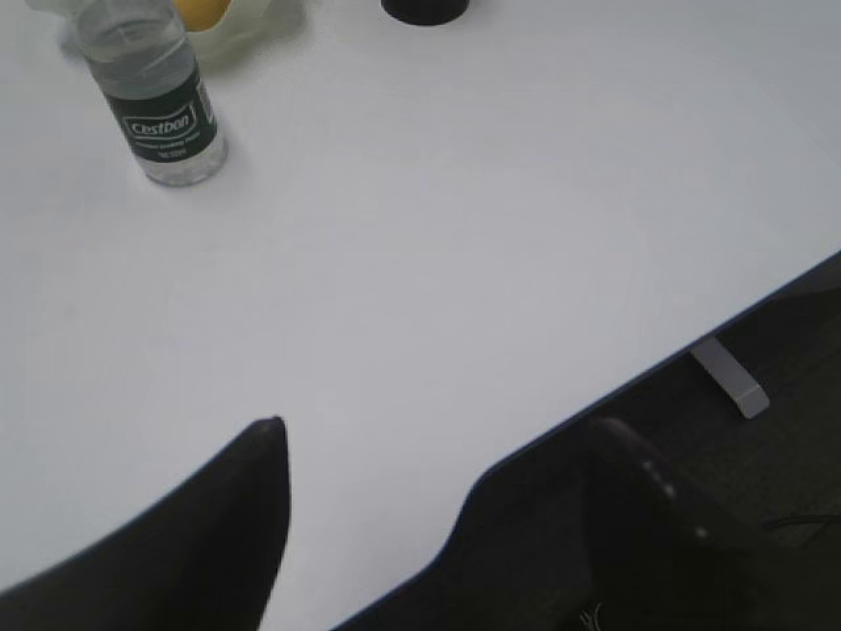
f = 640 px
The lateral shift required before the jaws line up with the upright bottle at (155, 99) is 15.5 centimeters left.
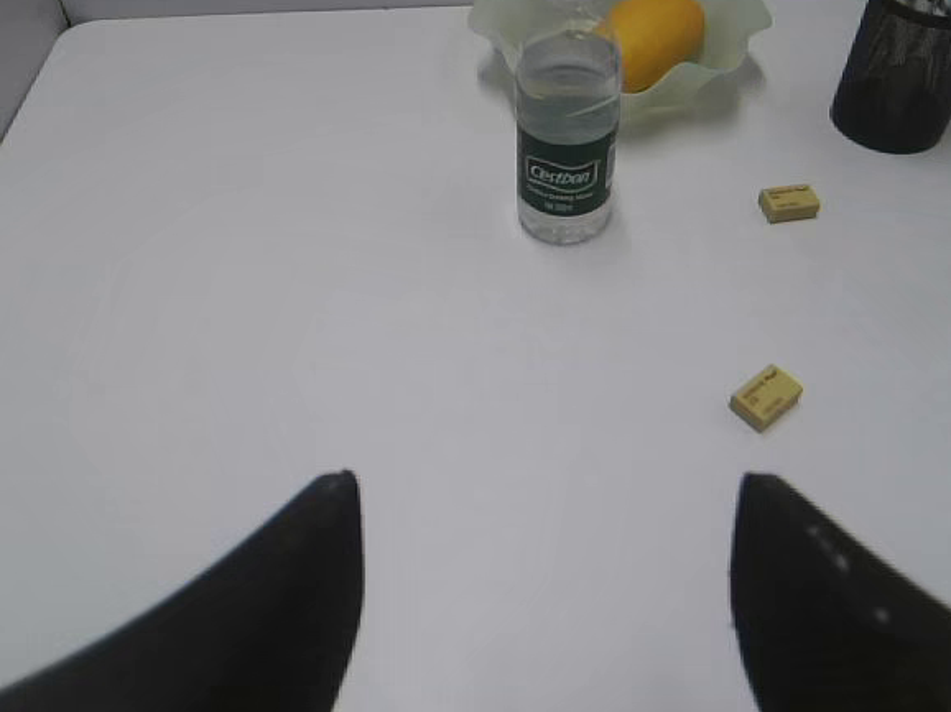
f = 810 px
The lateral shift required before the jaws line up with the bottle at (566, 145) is 1.5 centimeters right.
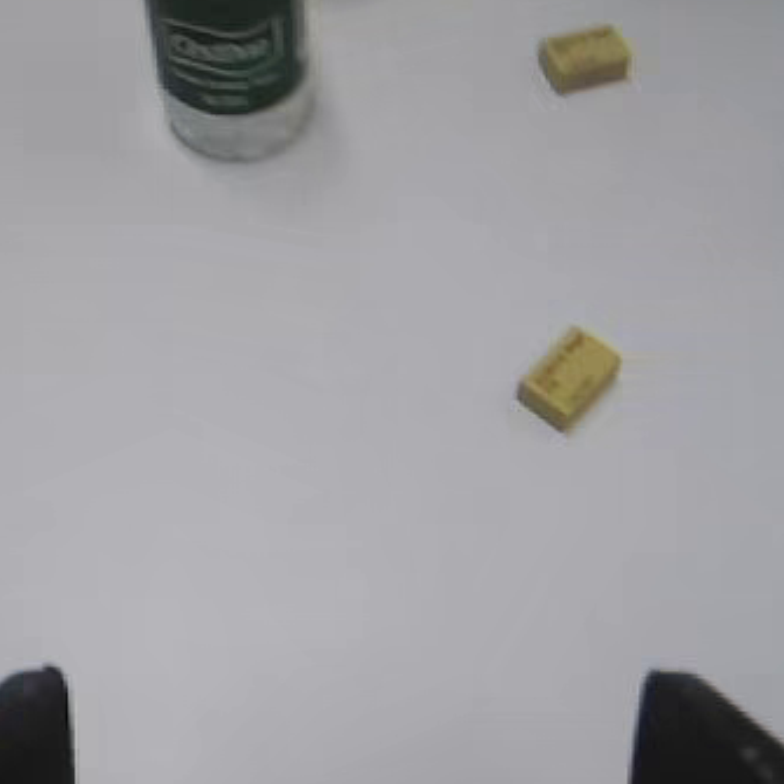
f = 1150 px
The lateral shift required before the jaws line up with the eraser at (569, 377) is 7.4 centimeters right.
